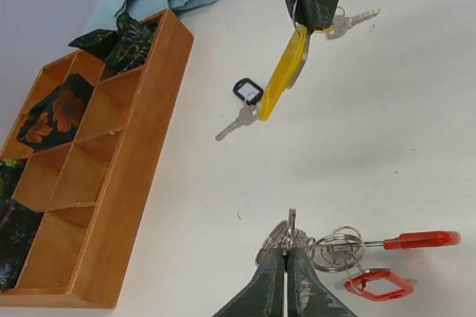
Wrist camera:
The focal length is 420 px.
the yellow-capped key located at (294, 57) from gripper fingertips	0.08 m
